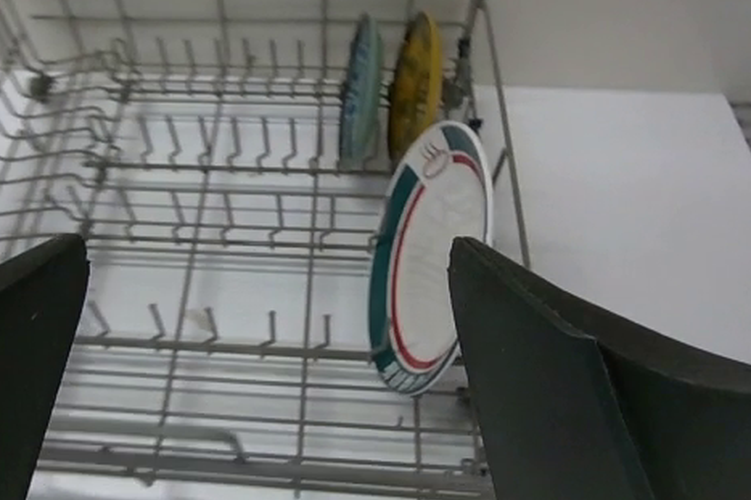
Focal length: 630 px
Camera distance of the blue-flowered plate at (359, 111)? Answer in centimeters. Say it as you would aloud.
Fifty-six centimetres
Camera distance of the large plate at (441, 190)? Answer in centimeters. Say it as you would aloud.
Forty-nine centimetres
left shift needed to align gripper with the large plate at (441, 190)?
No
Do we move right or left to line up with the blue-flowered plate at (359, 111)?
Right
